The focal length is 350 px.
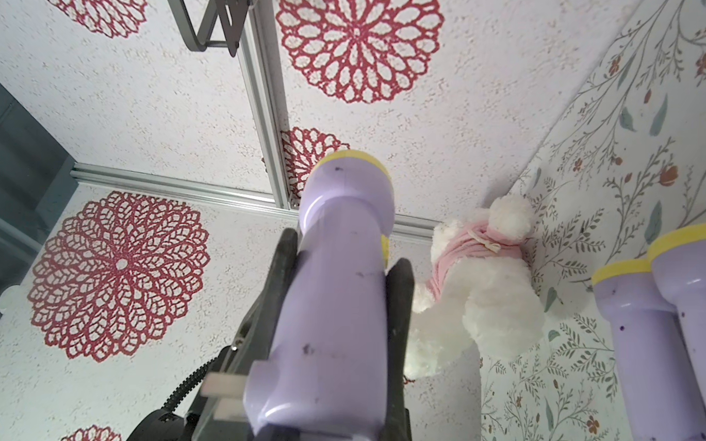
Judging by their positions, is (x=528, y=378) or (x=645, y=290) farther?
(x=528, y=378)

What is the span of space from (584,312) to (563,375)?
0.215 feet

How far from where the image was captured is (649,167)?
307 mm

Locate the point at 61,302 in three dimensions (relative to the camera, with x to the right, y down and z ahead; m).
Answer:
(-0.607, 0.159, 0.665)

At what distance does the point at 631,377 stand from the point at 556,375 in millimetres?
154

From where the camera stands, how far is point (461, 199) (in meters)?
0.69

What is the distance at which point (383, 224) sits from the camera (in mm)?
148

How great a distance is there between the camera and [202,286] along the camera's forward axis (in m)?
0.70

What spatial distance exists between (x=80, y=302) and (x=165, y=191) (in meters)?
0.28

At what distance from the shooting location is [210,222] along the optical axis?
0.78 metres

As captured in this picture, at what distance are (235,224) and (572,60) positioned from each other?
2.139 ft

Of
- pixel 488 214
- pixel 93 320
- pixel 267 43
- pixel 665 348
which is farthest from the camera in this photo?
pixel 93 320

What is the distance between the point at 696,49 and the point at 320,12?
359 millimetres

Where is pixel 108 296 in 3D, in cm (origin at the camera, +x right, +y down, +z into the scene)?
(-51.2, 14.9, 67.8)

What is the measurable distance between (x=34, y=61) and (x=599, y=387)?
88.0cm

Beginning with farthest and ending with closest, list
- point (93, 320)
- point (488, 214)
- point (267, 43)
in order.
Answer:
1. point (93, 320)
2. point (488, 214)
3. point (267, 43)

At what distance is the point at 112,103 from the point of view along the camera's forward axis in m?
0.62

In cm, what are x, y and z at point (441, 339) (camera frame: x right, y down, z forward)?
(10.1, 12.9, 39.7)

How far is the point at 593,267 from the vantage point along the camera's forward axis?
13.79 inches

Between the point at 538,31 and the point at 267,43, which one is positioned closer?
the point at 538,31

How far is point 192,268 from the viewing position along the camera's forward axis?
0.72 m

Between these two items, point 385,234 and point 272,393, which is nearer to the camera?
point 272,393

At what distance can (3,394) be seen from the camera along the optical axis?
22.71 inches
